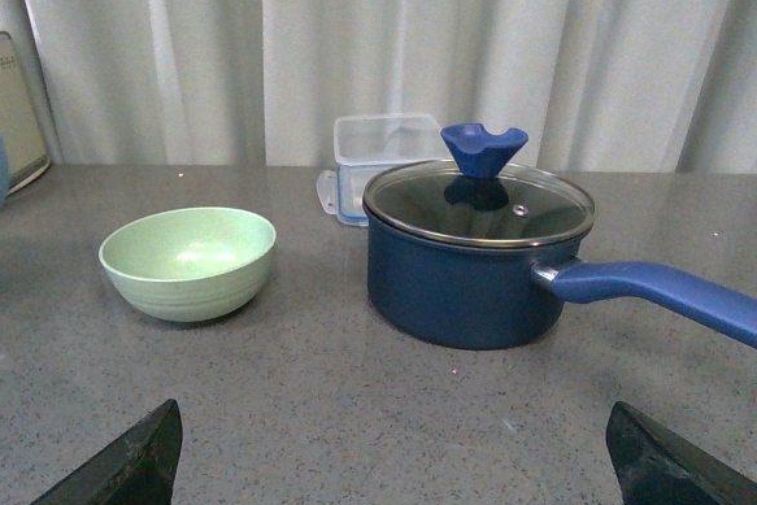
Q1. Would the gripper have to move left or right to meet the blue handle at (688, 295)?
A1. right

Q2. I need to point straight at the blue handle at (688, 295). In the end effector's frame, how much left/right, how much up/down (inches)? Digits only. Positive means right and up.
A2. 6.5, -2.3

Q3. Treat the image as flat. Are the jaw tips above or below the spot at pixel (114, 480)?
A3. above

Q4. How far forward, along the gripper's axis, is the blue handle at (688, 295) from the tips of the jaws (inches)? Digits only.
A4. 5.8

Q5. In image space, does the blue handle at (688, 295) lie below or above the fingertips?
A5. above

